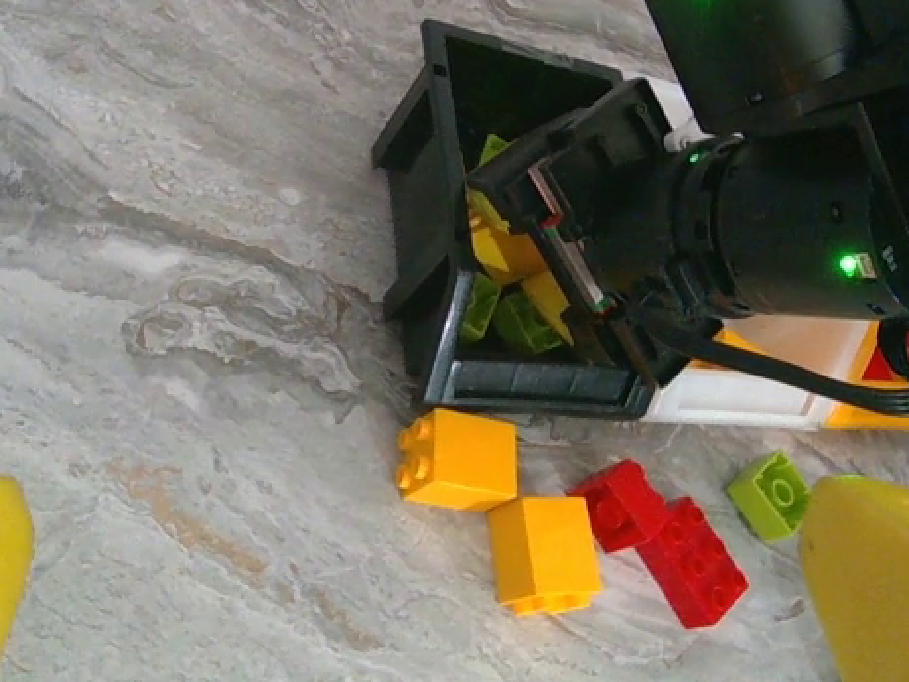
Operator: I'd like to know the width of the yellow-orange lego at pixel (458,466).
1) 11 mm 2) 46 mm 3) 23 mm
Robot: 2
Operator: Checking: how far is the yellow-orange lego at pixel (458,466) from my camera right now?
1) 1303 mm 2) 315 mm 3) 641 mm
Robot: 2
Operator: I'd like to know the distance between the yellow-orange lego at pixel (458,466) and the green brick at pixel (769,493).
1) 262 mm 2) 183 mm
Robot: 2
